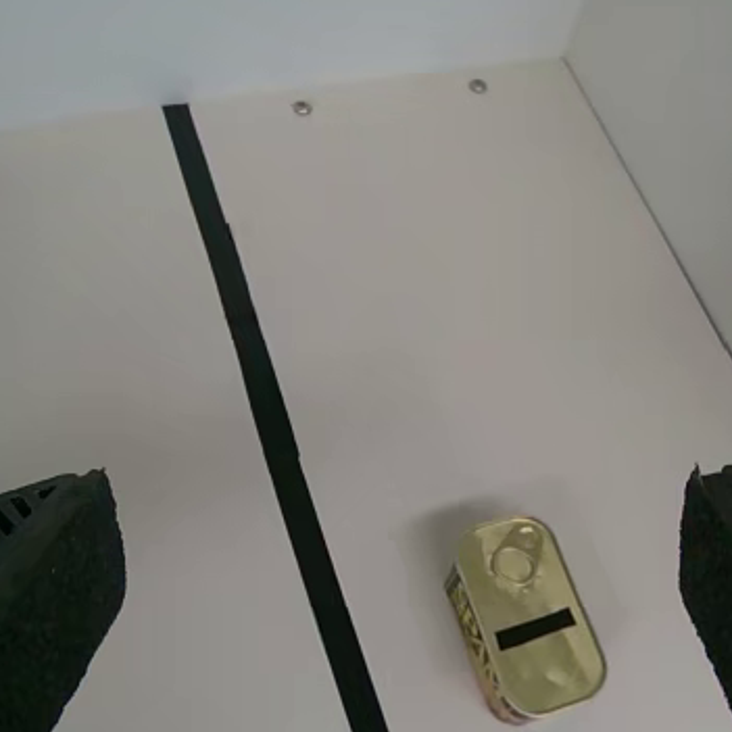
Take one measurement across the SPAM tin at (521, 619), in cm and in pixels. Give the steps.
Real size: about 10.0 cm
Endpoints: (483, 524), (558, 710)
Apparent size = sqrt((558 - 483)^2 + (710 - 524)^2) = 201 px
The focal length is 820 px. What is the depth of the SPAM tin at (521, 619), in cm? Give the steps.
Distance = focal length * real size / apparent size = 820 * 10.0 / 201 = 40.8 cm
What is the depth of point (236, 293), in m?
0.53
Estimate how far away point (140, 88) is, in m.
0.56
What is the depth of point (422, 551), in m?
0.47
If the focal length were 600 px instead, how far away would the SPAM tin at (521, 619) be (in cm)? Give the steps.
Distance = focal length * real size / apparent size = 600 * 10.0 / 201 = 29.9 cm
